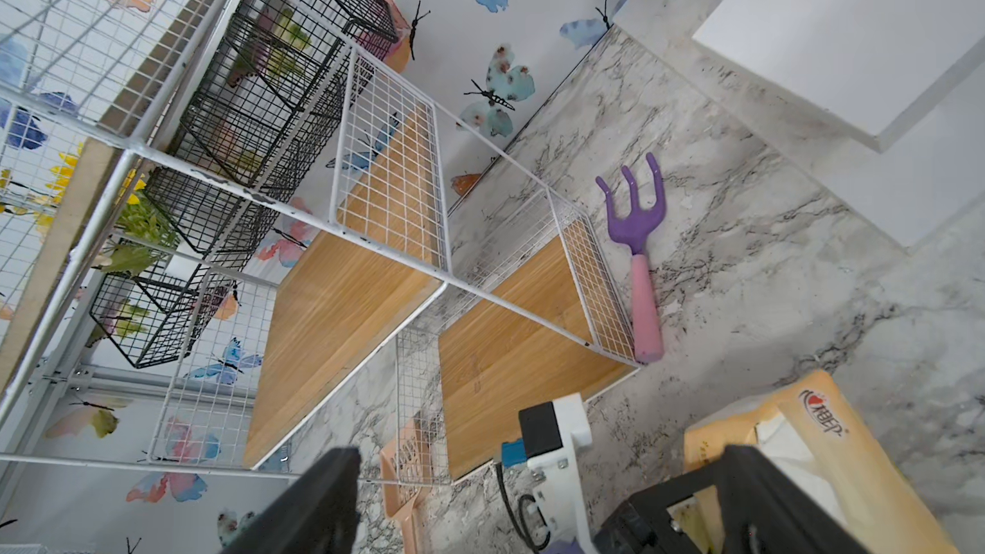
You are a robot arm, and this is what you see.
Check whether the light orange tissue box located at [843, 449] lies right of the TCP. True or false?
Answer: true
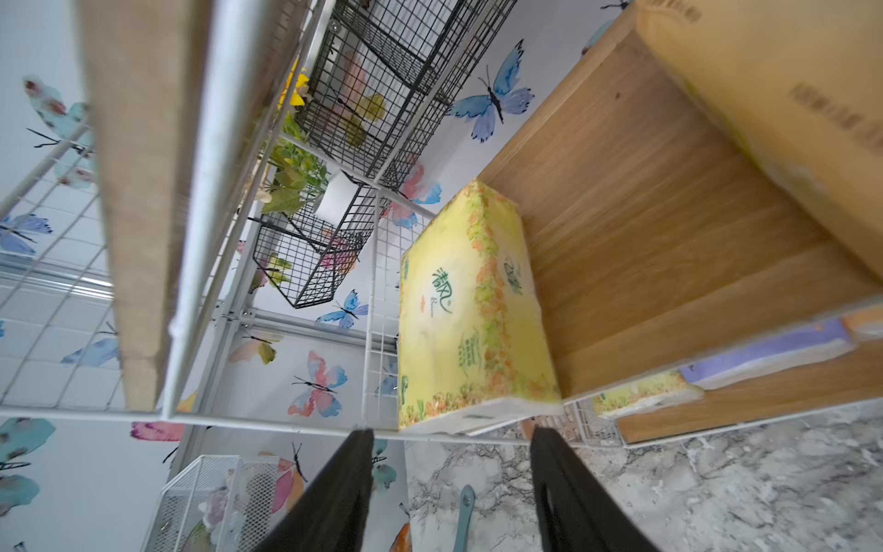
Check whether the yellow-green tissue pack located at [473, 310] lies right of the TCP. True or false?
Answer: true
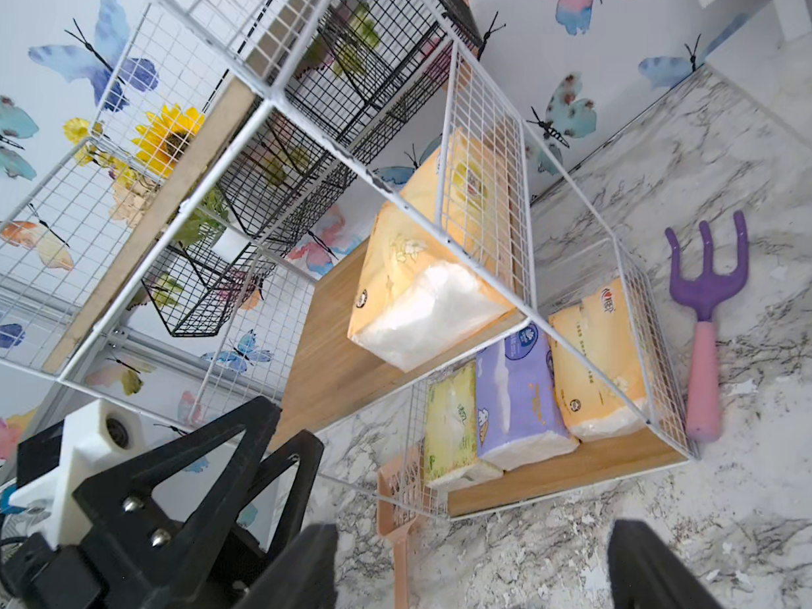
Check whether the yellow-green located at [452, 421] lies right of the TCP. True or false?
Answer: false
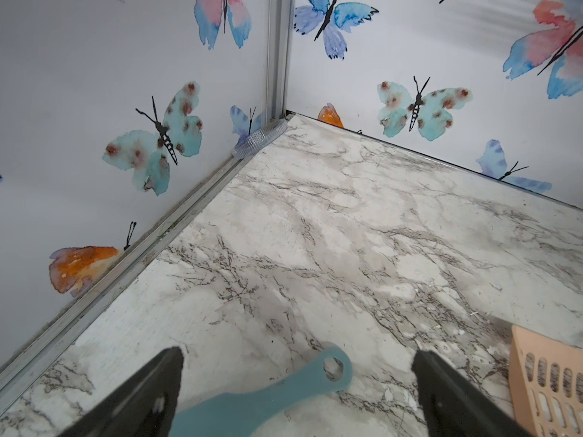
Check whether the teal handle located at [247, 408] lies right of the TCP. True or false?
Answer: false
